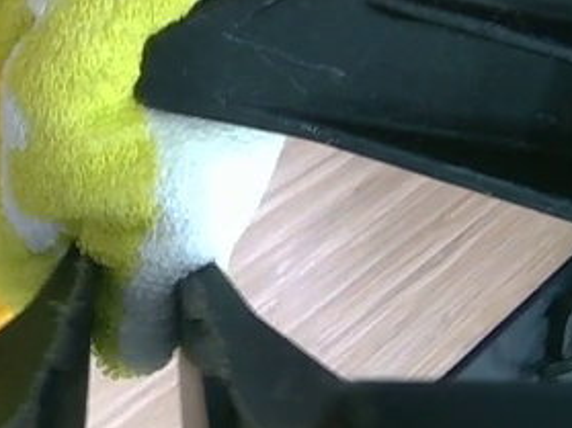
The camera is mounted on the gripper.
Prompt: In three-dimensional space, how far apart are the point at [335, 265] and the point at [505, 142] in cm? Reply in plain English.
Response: It comes to 12.3 cm.

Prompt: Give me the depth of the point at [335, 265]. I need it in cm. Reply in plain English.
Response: Its depth is about 25.0 cm.

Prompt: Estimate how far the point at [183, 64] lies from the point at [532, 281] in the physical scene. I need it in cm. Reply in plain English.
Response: The distance is about 28.7 cm.

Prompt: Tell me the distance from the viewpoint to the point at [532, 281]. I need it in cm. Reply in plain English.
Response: Approximately 37.1 cm.

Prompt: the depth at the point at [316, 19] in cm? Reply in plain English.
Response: It's 11.4 cm away.

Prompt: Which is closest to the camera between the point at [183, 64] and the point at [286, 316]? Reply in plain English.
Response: The nearer one is the point at [183, 64].

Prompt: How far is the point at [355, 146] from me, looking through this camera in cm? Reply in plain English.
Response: Roughly 12.6 cm from the viewpoint.

